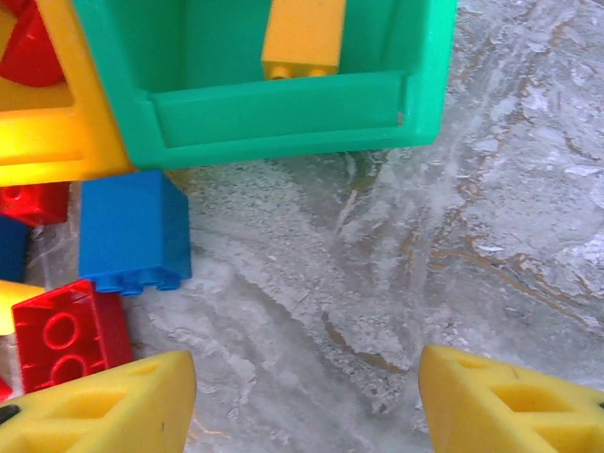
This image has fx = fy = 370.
The vertical direction in the picture that takes the loose red brick at pixel column 66, row 334 to the loose blue brick at pixel column 132, row 231 is up.
Horizontally, the loose red brick at pixel column 66, row 334 falls on this side of the gripper in the photo: left
As seen in the photo, from the gripper the loose blue brick at pixel column 132, row 231 is off to the left.
